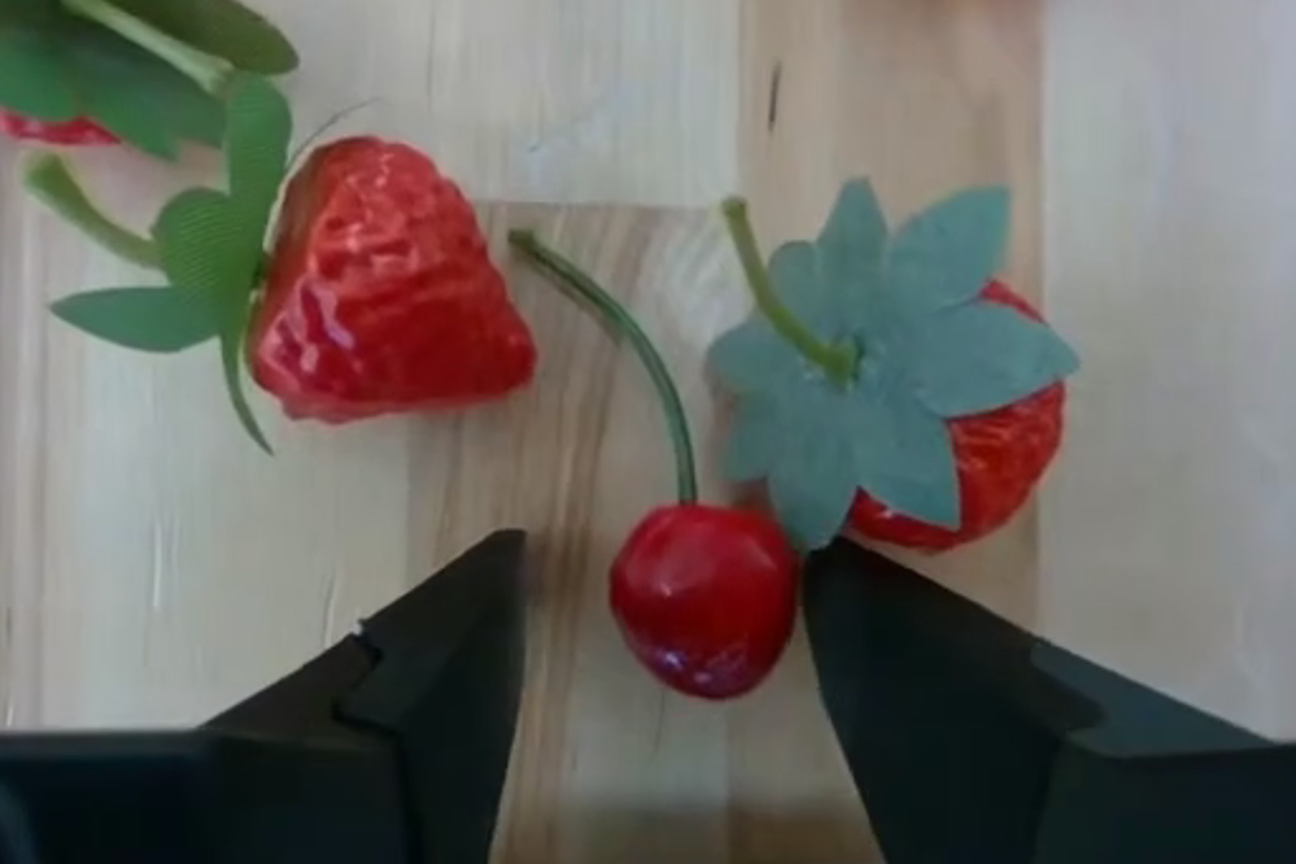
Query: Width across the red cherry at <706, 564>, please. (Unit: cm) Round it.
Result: 2 cm.
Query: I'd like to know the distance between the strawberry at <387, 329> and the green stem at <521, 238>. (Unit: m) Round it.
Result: 0.03 m.
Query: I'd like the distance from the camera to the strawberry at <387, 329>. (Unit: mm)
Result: 88 mm.
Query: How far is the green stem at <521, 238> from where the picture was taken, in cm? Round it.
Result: 11 cm.
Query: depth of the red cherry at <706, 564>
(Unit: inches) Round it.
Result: 4 in.
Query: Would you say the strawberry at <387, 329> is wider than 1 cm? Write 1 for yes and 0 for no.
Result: 1
